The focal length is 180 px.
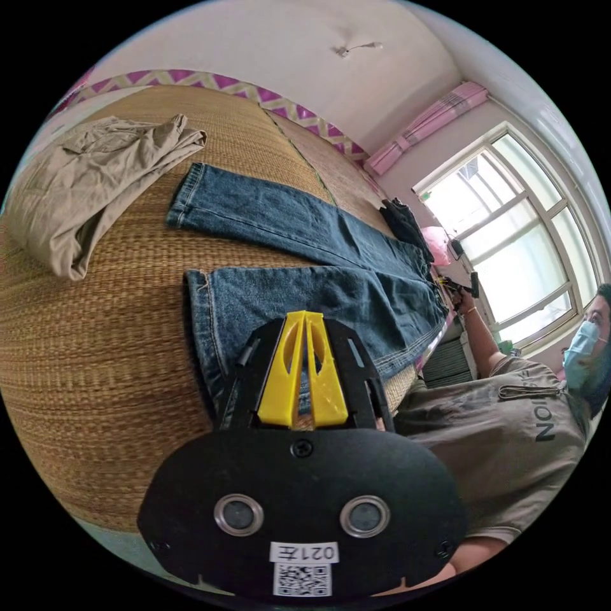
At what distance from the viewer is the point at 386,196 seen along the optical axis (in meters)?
1.62

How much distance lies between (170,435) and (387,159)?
2.56 metres

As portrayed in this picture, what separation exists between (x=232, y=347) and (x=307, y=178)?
1.751 ft

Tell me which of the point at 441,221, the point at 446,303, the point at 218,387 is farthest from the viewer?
the point at 441,221

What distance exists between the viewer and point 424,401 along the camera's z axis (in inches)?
17.29

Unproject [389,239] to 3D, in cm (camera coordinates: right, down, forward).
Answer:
(34.7, -29.1, 68.7)

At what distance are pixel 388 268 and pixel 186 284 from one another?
0.54m

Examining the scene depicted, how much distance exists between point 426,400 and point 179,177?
790 mm

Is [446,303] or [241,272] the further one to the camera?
[446,303]

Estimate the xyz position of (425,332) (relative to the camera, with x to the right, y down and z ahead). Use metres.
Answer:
(0.378, 0.079, 0.501)

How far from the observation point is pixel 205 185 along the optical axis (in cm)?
20.5

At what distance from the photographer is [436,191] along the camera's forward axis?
4.717 ft

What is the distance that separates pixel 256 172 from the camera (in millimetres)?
314

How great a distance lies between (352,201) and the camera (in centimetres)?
64.9

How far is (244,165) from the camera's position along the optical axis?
0.30 metres

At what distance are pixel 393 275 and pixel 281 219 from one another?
30.9 cm

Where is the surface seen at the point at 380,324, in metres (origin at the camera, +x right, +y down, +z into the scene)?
(0.137, 0.032, 0.322)

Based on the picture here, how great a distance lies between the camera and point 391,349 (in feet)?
1.03

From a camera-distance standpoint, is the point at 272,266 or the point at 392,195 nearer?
the point at 272,266

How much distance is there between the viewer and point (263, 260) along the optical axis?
0.749 feet

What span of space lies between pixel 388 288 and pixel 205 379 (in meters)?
0.41

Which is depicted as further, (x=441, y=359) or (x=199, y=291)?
(x=441, y=359)

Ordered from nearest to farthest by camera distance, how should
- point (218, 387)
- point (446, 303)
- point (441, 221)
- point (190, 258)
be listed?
point (218, 387), point (190, 258), point (446, 303), point (441, 221)
